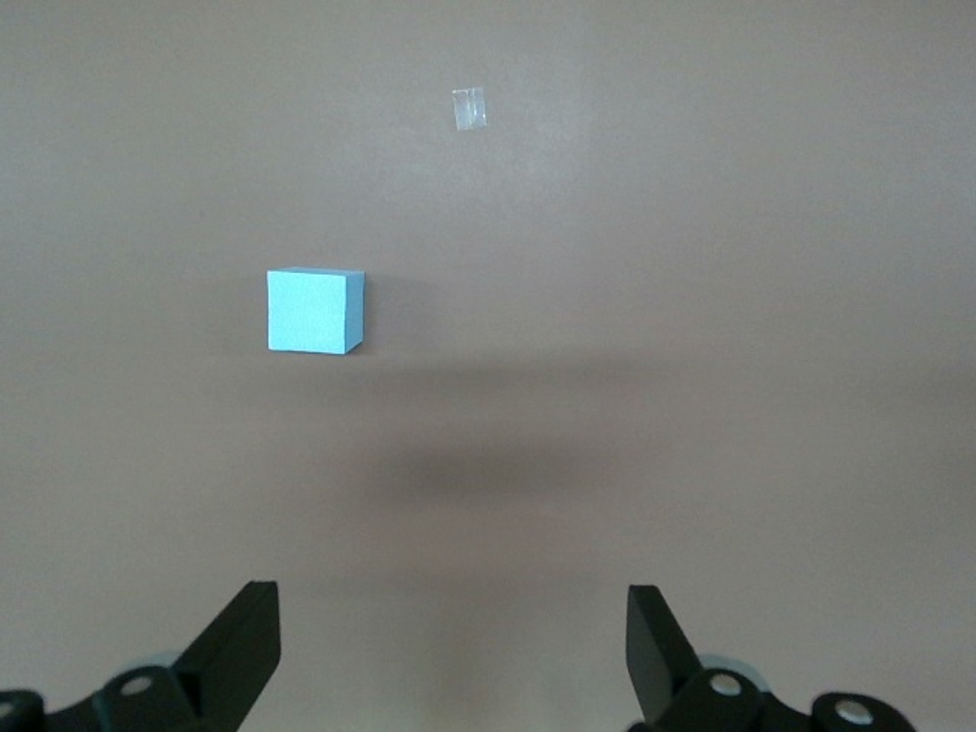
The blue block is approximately 7.3 cm in width.
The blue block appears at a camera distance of 44.7 cm.
